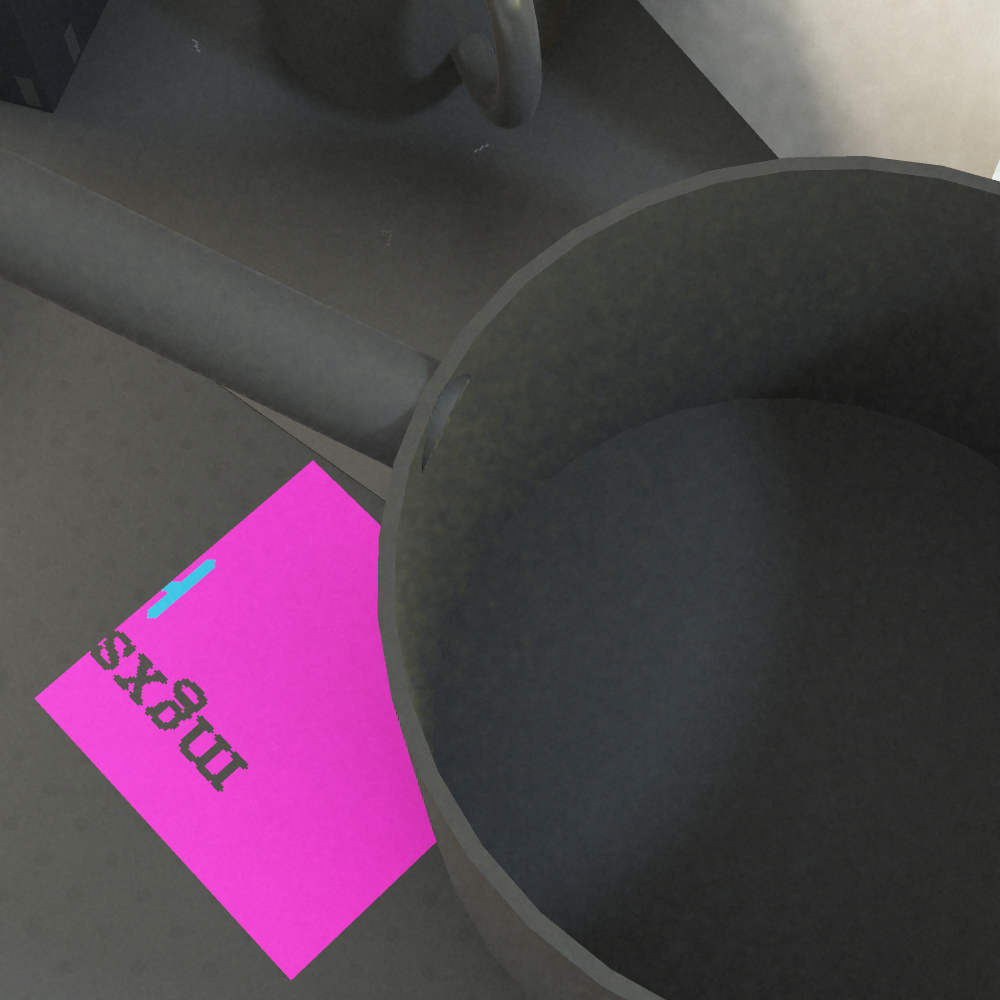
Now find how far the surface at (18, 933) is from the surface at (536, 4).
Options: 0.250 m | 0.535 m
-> 0.250 m
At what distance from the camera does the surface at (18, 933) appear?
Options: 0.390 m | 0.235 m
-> 0.390 m
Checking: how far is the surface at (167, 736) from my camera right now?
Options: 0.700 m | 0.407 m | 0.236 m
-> 0.407 m
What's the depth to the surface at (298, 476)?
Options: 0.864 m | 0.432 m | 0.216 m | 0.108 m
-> 0.432 m
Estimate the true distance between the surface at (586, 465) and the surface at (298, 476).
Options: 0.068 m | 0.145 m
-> 0.068 m
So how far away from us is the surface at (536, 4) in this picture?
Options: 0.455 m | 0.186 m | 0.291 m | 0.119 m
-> 0.455 m
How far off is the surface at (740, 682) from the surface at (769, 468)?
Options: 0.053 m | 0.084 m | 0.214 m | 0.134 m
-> 0.053 m
